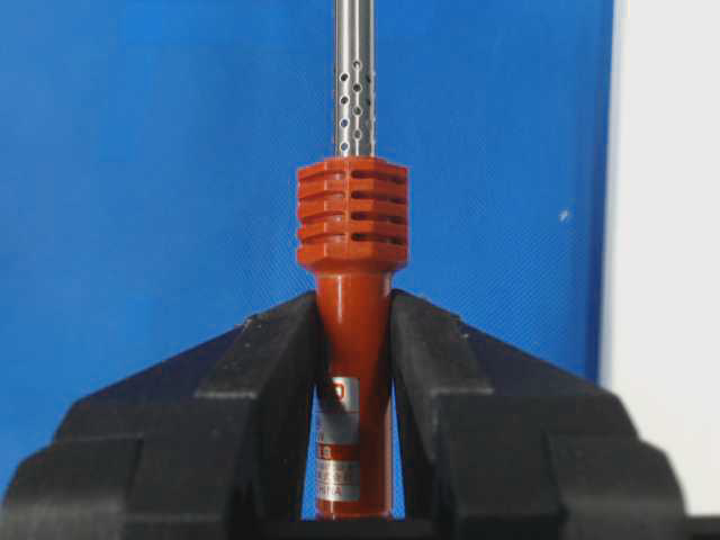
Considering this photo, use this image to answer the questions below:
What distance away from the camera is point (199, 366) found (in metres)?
0.099

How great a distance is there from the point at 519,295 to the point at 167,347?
127mm

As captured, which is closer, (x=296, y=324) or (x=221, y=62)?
(x=296, y=324)

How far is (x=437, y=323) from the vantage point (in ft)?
0.401

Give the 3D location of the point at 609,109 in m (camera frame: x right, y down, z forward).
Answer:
(0.089, -0.060, 0.258)

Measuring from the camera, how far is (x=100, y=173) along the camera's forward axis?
0.288m

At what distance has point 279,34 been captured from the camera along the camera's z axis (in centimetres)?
28.6

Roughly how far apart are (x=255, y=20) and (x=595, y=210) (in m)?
0.150

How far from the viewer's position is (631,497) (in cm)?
6.9

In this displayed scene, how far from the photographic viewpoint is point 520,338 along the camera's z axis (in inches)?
9.62

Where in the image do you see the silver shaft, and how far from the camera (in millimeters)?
(354, 79), 158 millimeters

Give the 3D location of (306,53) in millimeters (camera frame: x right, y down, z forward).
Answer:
(-19, -88, 284)

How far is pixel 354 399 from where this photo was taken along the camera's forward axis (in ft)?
0.486

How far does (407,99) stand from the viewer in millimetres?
268

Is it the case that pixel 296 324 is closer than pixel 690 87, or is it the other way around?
pixel 296 324

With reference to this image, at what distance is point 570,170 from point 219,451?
20.8 centimetres

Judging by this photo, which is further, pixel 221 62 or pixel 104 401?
pixel 221 62

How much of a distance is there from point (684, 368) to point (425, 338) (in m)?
0.155
